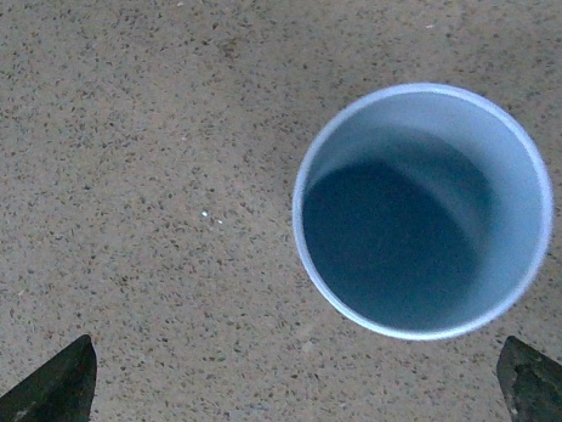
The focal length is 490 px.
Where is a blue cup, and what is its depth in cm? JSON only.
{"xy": [423, 208], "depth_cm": 24.1}
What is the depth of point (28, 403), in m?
0.08
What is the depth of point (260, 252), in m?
0.25
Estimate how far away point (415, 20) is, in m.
0.25
